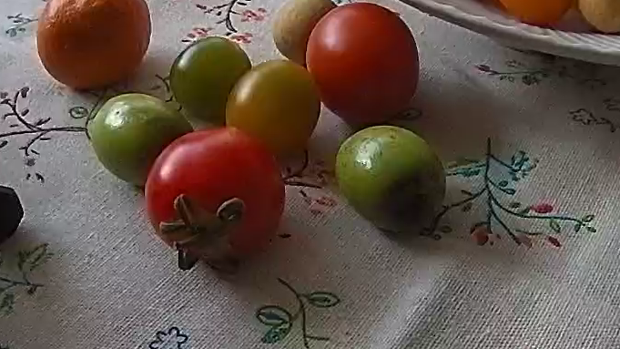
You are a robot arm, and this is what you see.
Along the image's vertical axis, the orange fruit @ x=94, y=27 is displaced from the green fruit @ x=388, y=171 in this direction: up.
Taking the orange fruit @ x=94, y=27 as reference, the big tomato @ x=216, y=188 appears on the right side in the photo.
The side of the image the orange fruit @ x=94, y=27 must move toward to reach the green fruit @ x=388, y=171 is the right.
